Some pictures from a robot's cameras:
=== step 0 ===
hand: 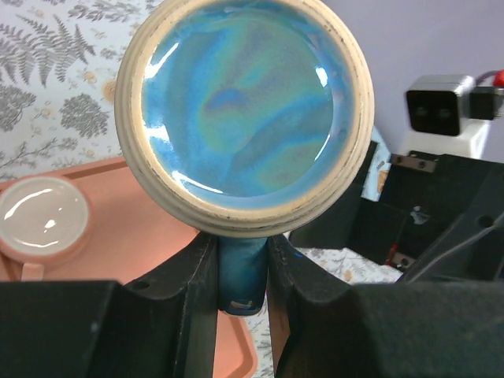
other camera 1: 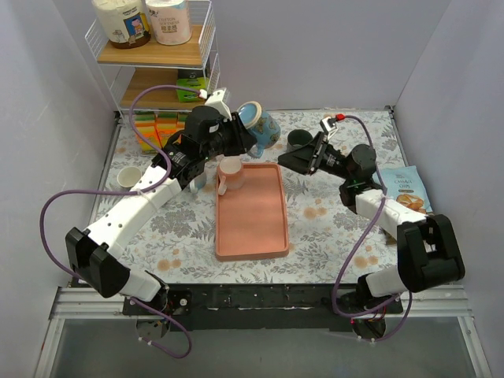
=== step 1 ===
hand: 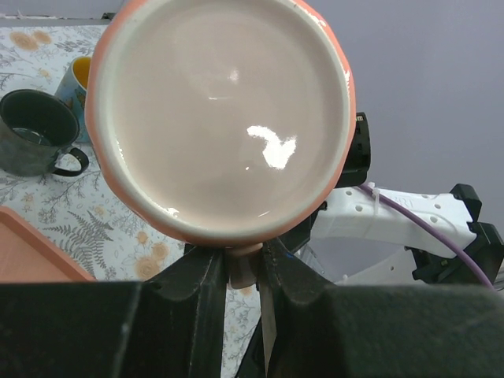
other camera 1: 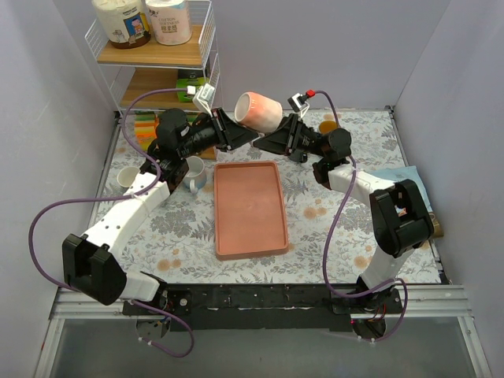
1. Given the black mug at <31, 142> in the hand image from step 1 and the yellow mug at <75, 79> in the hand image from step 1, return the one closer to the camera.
black mug
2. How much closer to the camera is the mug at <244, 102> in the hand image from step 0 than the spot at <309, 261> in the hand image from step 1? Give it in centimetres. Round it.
76
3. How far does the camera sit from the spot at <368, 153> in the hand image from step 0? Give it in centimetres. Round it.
27
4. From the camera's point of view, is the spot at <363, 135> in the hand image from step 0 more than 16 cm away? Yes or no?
no
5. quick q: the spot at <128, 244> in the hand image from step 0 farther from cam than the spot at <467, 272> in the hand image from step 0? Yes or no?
yes
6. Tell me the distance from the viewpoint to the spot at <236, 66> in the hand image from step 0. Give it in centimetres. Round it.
10
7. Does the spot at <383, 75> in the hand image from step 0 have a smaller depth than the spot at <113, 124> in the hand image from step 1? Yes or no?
no
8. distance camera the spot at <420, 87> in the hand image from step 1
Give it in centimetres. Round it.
59
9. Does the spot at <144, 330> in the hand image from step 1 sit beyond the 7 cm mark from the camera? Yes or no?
no
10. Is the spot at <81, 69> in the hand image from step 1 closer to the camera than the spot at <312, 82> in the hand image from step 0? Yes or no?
no
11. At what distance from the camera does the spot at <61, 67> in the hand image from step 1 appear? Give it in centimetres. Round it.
56
